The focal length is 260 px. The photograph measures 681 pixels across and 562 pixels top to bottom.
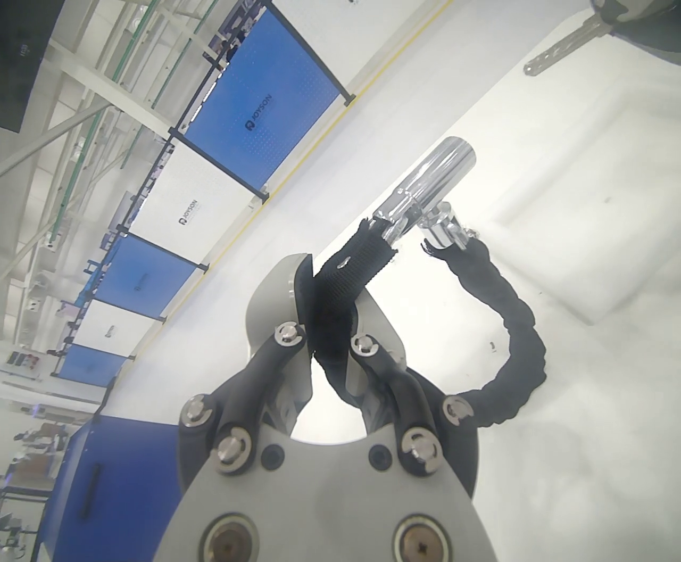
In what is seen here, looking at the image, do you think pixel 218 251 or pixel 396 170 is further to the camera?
pixel 218 251

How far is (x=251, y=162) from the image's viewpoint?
293.0cm

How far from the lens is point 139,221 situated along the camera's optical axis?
3098mm

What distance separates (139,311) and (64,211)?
1937mm

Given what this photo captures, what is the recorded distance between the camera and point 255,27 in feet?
6.81

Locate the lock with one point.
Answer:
(436, 176)

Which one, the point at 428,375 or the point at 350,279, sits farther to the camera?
the point at 428,375

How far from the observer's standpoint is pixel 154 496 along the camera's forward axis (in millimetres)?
732

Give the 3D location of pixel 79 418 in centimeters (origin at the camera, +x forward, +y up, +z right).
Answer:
(434.0, -255.3, -468.2)

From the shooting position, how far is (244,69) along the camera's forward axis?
2291 mm

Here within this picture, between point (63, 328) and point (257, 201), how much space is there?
166.87 inches

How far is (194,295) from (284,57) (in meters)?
3.15

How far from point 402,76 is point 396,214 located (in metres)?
2.69

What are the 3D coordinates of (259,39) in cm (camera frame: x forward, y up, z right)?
(214.5, 215.9, -64.2)

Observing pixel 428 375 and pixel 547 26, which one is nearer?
pixel 428 375

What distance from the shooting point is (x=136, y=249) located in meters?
3.33

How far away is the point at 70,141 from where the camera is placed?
3.44m

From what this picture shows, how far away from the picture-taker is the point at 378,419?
0.259 feet
